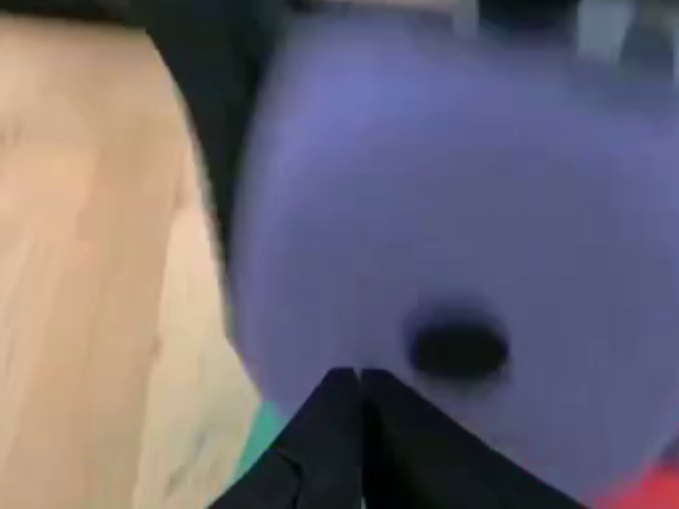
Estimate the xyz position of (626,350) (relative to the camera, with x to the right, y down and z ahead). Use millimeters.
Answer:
(47, 16, 108)

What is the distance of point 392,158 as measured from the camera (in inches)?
3.85

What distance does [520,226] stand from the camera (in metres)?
0.10

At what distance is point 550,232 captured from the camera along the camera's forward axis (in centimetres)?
10.0

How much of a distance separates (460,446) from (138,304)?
9.25 inches

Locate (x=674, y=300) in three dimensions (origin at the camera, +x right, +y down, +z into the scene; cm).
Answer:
(5.1, 0.7, 10.3)

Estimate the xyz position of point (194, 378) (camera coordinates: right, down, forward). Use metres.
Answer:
(-0.061, 0.052, 0.262)

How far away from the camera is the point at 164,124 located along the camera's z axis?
15.35 inches

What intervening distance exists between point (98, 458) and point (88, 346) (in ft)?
0.18

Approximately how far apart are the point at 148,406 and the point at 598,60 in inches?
8.20

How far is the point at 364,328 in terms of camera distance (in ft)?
0.37

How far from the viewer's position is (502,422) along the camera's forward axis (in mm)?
117

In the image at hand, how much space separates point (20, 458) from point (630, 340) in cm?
20.7

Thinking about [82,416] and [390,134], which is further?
[82,416]

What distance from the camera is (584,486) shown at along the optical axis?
122 mm

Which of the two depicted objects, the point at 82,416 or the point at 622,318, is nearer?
the point at 622,318

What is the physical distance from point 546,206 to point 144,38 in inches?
16.70

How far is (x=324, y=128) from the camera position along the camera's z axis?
9.8 centimetres

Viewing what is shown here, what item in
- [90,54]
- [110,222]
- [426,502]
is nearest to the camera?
[426,502]

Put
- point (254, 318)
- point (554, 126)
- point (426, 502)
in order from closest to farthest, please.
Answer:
point (426, 502)
point (554, 126)
point (254, 318)

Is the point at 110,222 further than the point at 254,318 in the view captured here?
Yes

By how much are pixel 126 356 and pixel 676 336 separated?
0.21 metres

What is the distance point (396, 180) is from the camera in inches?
3.91
